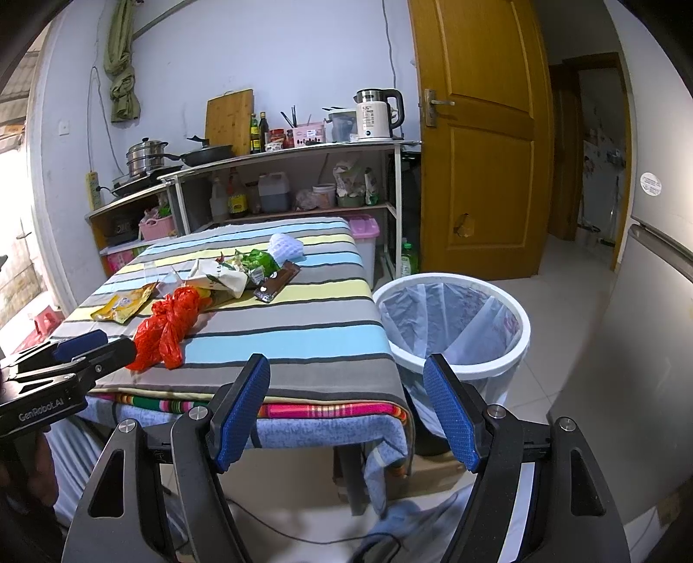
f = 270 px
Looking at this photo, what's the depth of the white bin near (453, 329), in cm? Approximately 47.1 cm.
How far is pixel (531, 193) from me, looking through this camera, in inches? Approximately 43.7 in.
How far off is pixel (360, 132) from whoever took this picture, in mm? Approximately 951 mm.
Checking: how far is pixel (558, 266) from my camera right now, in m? Approximately 1.503 m.
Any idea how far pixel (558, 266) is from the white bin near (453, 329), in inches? Approximately 68.5 in.
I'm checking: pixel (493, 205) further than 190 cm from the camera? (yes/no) No.
